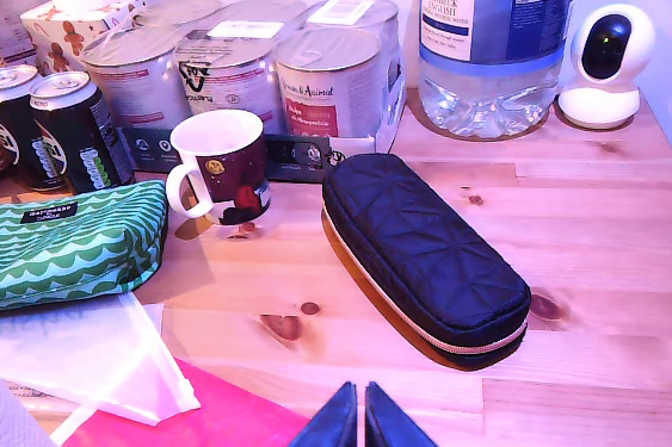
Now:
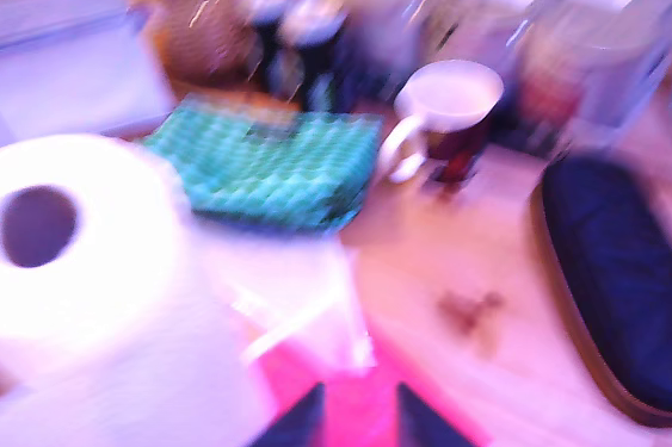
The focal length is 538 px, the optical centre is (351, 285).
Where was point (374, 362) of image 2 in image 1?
[197, 404]
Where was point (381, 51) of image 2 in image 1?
[142, 122]
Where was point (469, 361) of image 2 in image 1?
[299, 370]
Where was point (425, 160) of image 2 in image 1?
[212, 205]
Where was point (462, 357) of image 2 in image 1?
[291, 368]
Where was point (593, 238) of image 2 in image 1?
[376, 224]
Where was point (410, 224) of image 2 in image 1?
[212, 267]
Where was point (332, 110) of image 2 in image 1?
[106, 187]
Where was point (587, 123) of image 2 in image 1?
[347, 139]
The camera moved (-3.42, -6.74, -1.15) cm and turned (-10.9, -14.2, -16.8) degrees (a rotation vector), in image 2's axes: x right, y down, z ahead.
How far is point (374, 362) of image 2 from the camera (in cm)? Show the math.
Match in image 1: (197, 404)
Lens distortion: small
Without the rotation = (197, 404) rotated by (10.9, 14.2, 16.8) degrees = (323, 270)
Disparity in y = 270 - 362 = -92 px
Pixels from centre = 270 - 285 = -15 px
Depth = (focal length · move down - pixels from centre · move ahead) / disparity = (538 · (-6.74) - (-15) · (-1.15)) / (-92) = (-3626.12 - 17.25) / (-92) = -3643.37 / (-92) = 39.6 cm
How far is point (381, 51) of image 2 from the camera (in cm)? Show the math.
Match in image 1: (142, 122)
Lens distortion: small
Without the rotation = (142, 122) rotated by (10.9, 14.2, 16.8) degrees = (344, -22)
Disparity in y = -22 - 51 = -73 px
Pixels from centre = -22 - 285 = -307 px
Depth = (focal length · move down - pixels from centre · move ahead) / disparity = (538 · (-6.74) - (-307) · (-1.15)) / (-73) = (-3626.12 - 353.05) / (-73) = -3979.17 / (-73) = 54.5 cm
